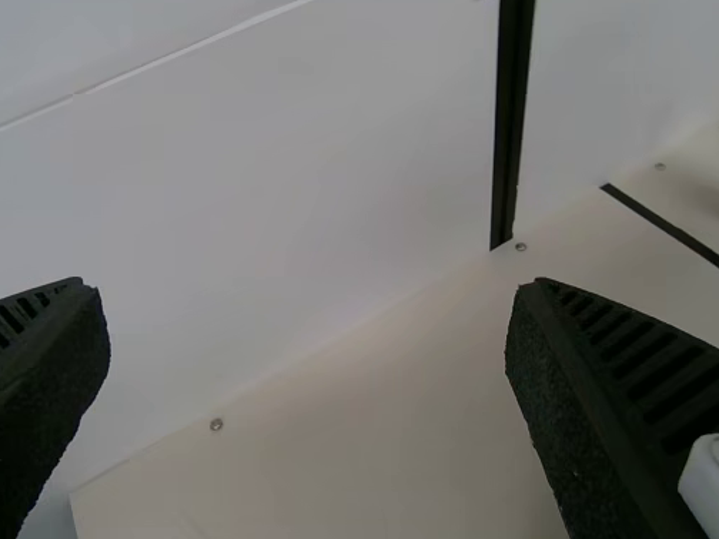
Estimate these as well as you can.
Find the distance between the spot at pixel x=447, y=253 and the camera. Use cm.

68.9 centimeters

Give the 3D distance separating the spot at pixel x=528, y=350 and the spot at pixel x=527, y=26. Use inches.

19.6 inches

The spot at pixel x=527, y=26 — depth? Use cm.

51.9 centimeters

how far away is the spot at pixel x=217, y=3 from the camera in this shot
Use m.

0.397 meters

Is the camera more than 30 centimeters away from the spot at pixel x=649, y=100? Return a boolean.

true

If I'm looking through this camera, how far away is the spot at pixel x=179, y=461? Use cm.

61.2 centimeters

